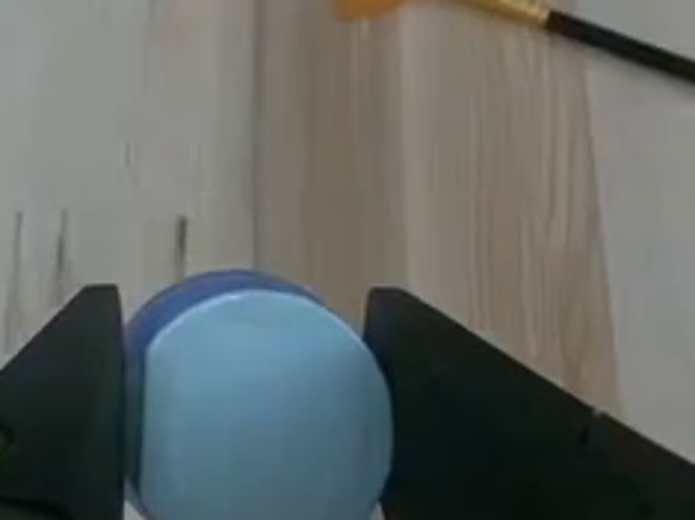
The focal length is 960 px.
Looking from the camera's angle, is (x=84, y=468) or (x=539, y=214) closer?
(x=84, y=468)

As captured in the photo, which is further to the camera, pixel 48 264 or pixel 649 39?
pixel 649 39

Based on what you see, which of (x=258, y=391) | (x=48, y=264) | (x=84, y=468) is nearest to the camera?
(x=84, y=468)

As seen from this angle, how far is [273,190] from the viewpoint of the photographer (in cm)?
21.8

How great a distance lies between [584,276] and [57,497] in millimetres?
176

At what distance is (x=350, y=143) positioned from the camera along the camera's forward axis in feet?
0.732

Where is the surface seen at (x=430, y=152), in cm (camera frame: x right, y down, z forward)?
(1.8, -2.5, 22.5)

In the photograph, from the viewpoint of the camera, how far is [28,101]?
0.705 ft

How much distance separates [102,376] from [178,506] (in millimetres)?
21

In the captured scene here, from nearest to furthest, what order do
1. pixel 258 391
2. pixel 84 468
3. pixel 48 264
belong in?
pixel 84 468 < pixel 258 391 < pixel 48 264

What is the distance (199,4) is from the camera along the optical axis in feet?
0.746

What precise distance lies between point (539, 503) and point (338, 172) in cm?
15.2

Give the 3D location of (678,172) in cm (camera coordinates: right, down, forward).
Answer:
(7.4, -2.1, 23.2)

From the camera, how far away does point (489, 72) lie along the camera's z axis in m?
0.233

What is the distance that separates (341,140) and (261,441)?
13.5cm

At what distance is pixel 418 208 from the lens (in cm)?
22.1

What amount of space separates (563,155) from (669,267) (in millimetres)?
33

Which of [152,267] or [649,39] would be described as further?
[649,39]

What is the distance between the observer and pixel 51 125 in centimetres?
21.4

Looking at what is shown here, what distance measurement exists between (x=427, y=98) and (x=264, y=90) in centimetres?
3.8

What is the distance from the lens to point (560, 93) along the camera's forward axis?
234mm

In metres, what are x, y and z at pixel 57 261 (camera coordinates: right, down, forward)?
(-0.064, 0.001, 0.207)

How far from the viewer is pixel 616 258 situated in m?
0.224
